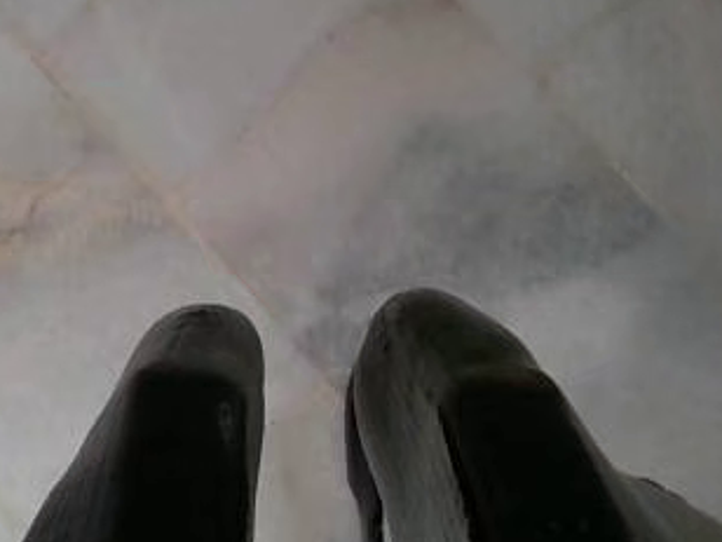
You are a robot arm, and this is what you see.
- Compute the depth of the spot at pixel <563, 205> in camera coordinates. (in inches)
- The depth is 27.9in.
- Work out how far the spot at pixel <455, 172> is from the spot at pixel <289, 209>. (in inches)
- Somewhere around 4.8in.
- Distance of the spot at pixel <153, 287> from the lens (inches)?
- Its depth is about 27.1in.
